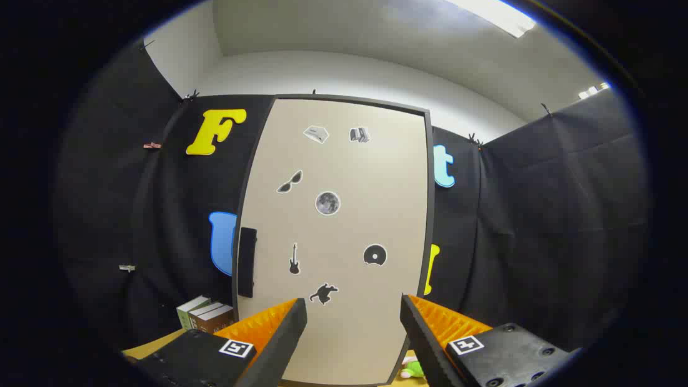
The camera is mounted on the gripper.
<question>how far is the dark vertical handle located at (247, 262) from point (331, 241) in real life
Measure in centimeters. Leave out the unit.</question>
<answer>16.2</answer>
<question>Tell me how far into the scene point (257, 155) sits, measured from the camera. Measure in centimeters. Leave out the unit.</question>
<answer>38.9</answer>
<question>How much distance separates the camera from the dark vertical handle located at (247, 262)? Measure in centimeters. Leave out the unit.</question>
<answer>32.2</answer>
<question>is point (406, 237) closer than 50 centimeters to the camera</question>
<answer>Yes.</answer>
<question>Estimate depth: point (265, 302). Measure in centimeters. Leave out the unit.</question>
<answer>30.8</answer>
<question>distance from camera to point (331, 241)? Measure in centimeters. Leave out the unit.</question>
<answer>34.9</answer>
